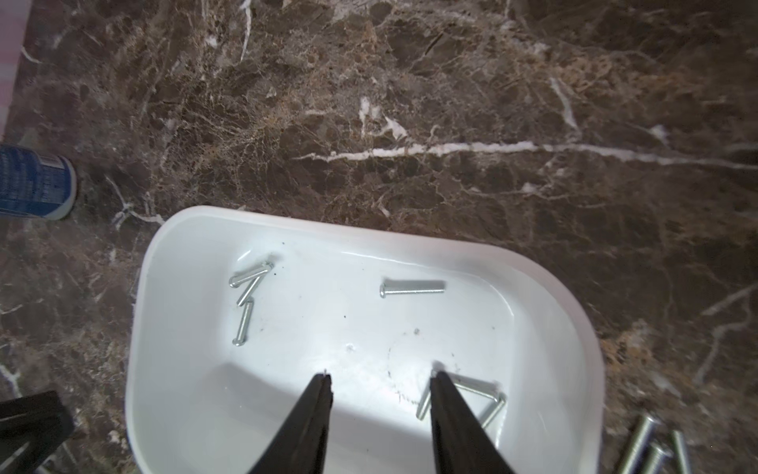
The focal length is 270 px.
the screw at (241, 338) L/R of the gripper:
Left
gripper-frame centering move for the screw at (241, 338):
11.0 cm left; 7.5 cm down
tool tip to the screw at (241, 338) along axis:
9.5 cm
